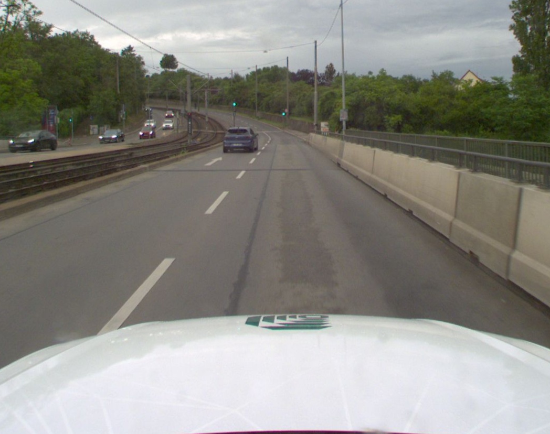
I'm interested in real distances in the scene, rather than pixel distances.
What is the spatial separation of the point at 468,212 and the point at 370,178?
6.24m

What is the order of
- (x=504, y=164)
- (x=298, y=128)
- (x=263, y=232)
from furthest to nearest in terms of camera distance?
(x=298, y=128)
(x=504, y=164)
(x=263, y=232)

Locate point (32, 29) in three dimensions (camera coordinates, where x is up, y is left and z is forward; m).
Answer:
(27.54, 36.28, 72.89)

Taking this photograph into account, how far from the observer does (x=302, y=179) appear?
46.0ft

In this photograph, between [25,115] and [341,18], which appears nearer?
[341,18]

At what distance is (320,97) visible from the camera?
200 feet

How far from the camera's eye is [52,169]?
61.5 feet

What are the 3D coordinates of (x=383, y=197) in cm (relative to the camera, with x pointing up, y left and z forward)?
(40, -221, 1037)

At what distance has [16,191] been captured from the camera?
12066 mm

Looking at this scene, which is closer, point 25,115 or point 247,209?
point 247,209

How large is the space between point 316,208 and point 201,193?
3408mm

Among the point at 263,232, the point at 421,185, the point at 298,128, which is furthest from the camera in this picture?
the point at 298,128

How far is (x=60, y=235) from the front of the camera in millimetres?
7386

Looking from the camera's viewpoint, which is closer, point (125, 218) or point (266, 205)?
point (125, 218)

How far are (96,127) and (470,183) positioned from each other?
7651 cm

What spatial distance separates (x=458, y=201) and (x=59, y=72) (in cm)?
8049

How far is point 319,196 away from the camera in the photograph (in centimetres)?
1088

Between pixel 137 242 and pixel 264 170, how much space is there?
1010 cm

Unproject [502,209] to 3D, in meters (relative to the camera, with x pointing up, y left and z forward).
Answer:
(0.09, -2.37, 5.35)

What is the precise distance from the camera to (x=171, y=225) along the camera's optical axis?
792cm

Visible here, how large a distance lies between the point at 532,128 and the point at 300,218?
41885 mm

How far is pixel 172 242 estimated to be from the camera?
22.4 feet

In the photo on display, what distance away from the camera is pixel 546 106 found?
50.5m
